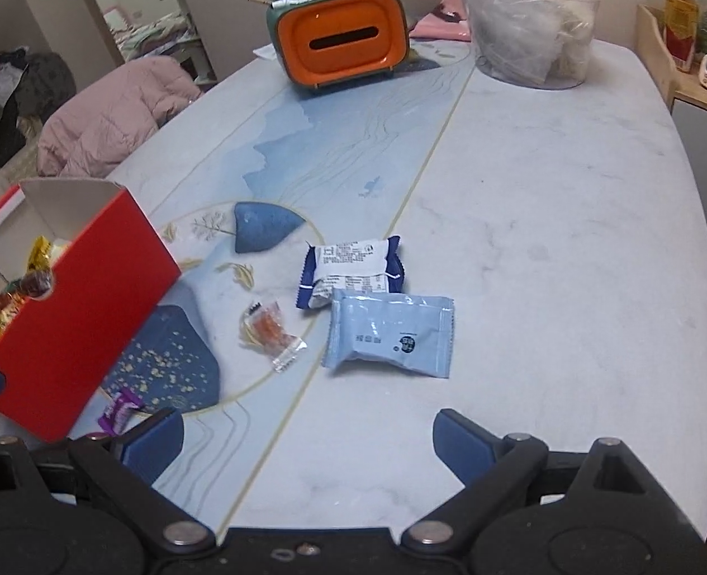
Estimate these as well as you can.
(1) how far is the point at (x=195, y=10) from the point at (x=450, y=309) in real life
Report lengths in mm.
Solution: about 1311mm
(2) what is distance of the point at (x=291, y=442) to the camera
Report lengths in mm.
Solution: about 255mm
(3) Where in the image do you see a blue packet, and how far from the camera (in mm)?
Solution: (x=389, y=335), 276mm
